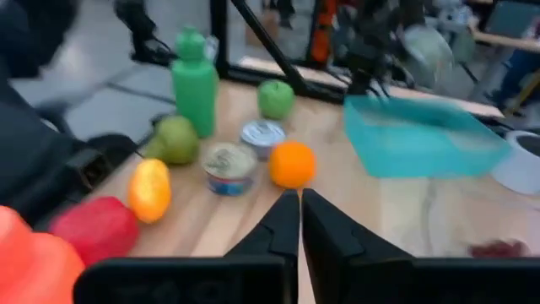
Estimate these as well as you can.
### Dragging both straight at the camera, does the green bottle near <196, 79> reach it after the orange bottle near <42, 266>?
Yes

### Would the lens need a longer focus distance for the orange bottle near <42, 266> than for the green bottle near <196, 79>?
No

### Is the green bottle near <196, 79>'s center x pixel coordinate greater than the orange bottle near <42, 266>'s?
Yes

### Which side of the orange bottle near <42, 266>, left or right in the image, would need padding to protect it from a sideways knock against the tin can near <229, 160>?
Right

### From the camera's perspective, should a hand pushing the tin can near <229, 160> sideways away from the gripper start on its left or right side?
Right

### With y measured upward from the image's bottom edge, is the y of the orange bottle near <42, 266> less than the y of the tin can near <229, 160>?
Yes

